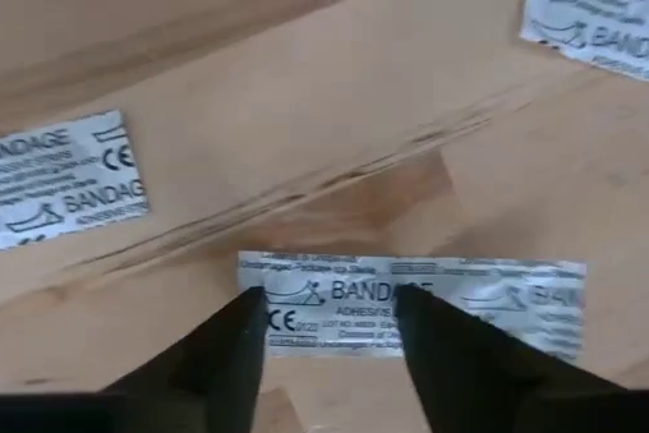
Which direction and how far sideways to align the fingertips with the flat white bandage sachet at <482, 307>? -> 40 mm to the right.
Seen from my wrist camera, is the flat white bandage sachet at <482, 307> above or below my line, and how far? -> 4 mm down.
